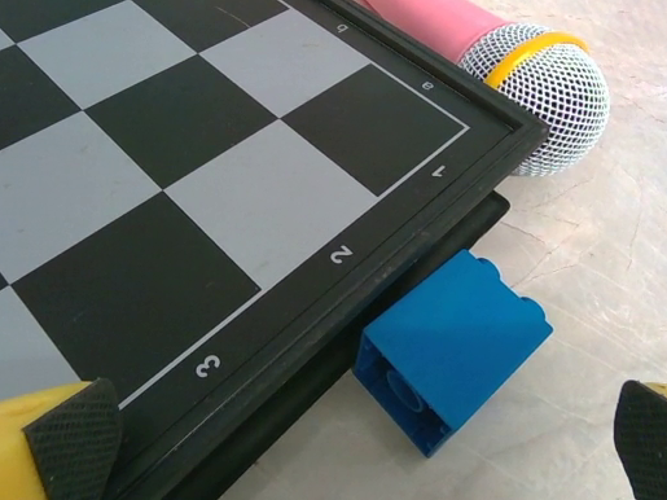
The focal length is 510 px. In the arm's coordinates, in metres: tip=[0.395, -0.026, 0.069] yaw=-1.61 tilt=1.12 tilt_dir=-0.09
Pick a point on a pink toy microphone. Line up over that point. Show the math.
Pink toy microphone: at (474, 42)
Going straight down, the gripper lands at: (346, 473)
Offset right in the picture: about 0.041 m
Offset up in the picture: about 0.136 m
Picture right, in the arm's axes = (cos(yaw), sin(yaw)) = (cos(-1.61), sin(-1.61)) = (-0.039, -0.999)
Picture up, in the arm's axes = (-sin(yaw), cos(yaw)) = (0.999, -0.039)
Move = offset right * picture right + offset up * picture up = 0.041 * (-0.039, -0.999) + 0.136 * (0.999, -0.039) = (0.134, -0.046) m
New position = tip + move = (0.395, -0.026) + (0.134, -0.046) = (0.529, -0.072) m
Length of the move = sqrt(0.134^2 + (-0.046)^2) = 0.142 m
Lined up before the move (within 0.02 m)? 0.142 >= 0.02, so no
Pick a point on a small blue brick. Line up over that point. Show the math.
Small blue brick: at (455, 346)
Going straight down, the gripper lands at: (346, 473)
Offset right in the picture: about 0.023 m
Offset up in the picture: about 0.022 m
Picture right, in the arm's axes = (cos(yaw), sin(yaw)) = (cos(-1.61), sin(-1.61)) = (-0.039, -0.999)
Picture up, in the arm's axes = (-sin(yaw), cos(yaw)) = (0.999, -0.039)
Move = offset right * picture right + offset up * picture up = 0.023 * (-0.039, -0.999) + 0.022 * (0.999, -0.039) = (0.021, -0.024) m
New position = tip + move = (0.395, -0.026) + (0.021, -0.024) = (0.416, -0.050) m
Length of the move = sqrt(0.021^2 + (-0.024)^2) = 0.032 m
Lined up before the move (within 0.02 m)? 0.032 >= 0.02, so no
